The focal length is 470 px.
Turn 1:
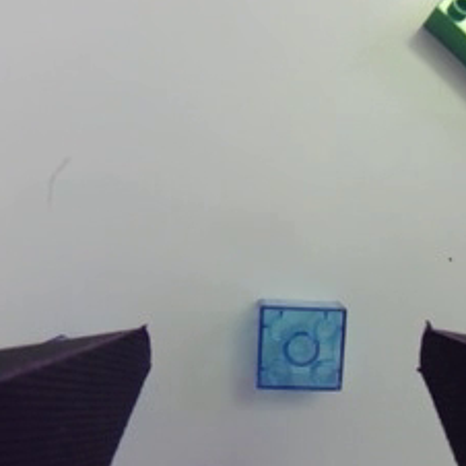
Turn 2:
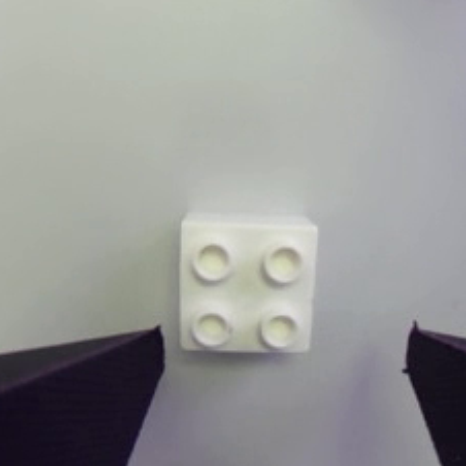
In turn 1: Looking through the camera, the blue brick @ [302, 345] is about 0.16m away.
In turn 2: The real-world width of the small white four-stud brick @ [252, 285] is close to 0.03m.
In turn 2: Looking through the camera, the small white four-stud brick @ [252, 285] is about 0.12m away.
